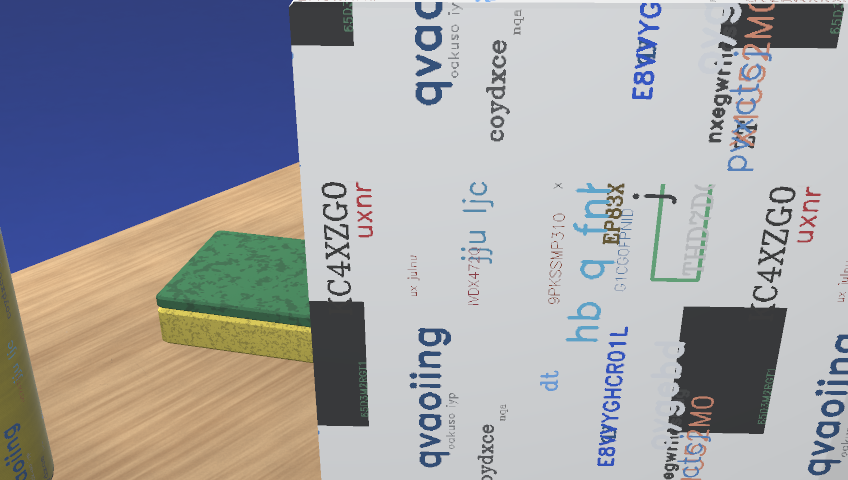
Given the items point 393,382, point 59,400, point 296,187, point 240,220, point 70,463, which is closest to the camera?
point 393,382

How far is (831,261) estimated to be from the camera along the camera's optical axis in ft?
0.63

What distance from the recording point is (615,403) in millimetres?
210

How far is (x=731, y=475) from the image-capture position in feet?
0.71

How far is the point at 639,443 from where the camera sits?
21.4 cm

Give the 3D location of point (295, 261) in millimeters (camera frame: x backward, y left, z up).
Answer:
(-469, 60, -10)

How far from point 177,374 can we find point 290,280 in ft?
0.21

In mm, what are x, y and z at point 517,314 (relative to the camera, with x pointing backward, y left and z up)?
(-200, -19, -15)

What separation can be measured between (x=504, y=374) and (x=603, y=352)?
0.02m

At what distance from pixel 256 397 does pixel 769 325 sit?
0.863 ft

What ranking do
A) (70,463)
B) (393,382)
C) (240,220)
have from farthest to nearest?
(240,220) > (70,463) > (393,382)

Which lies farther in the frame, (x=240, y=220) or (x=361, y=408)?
(x=240, y=220)

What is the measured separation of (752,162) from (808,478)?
0.08 m

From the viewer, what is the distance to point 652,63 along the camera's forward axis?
0.576 ft

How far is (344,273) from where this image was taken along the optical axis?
197 mm

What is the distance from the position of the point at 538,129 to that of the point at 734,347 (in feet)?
0.20

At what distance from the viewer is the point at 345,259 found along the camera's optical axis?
0.643 feet

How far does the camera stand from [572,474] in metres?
0.22

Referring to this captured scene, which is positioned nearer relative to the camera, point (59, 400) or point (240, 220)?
point (59, 400)

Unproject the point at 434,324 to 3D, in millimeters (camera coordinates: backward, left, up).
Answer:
(-202, -2, -17)

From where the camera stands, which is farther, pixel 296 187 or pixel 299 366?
pixel 296 187

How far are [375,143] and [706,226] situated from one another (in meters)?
0.06

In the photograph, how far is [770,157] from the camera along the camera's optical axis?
0.18 metres
